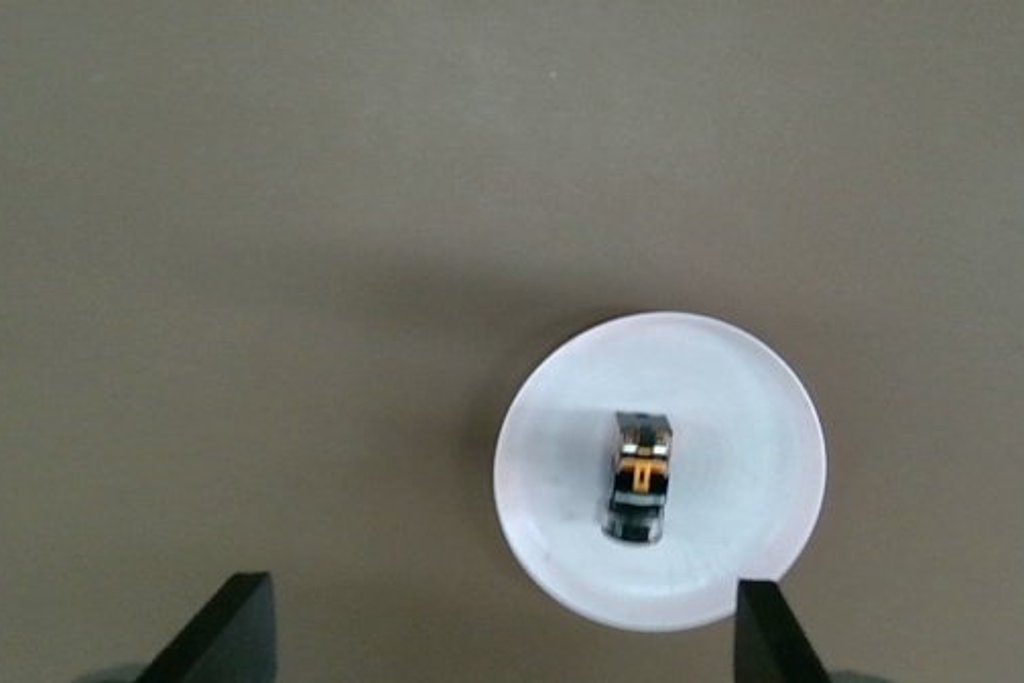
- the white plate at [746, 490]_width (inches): 7
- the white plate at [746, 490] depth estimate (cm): 46
